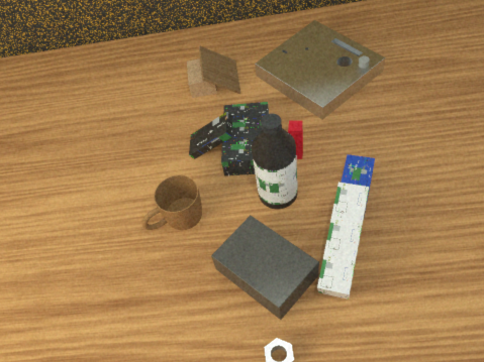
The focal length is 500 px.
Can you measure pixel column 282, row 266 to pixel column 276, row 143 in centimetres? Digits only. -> 18.5
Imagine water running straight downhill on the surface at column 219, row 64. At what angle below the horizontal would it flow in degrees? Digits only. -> 39
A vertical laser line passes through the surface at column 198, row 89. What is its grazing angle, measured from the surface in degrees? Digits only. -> 1
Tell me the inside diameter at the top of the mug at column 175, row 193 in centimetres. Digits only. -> 7.3
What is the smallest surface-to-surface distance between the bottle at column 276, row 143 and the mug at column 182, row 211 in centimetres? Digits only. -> 9.8
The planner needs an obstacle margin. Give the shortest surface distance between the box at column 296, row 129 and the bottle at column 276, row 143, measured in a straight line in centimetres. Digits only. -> 4.3
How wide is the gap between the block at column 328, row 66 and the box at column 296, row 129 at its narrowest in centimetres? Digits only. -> 8.1
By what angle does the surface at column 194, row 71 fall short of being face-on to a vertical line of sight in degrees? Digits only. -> 0
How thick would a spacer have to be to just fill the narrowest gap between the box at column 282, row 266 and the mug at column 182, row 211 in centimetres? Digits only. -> 8.1
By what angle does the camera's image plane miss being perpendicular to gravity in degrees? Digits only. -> 36
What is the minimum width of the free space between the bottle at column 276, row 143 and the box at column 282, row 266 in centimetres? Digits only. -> 5.2
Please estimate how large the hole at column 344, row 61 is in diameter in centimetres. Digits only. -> 2.9
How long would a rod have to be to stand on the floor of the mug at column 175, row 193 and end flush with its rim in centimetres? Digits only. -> 6.2
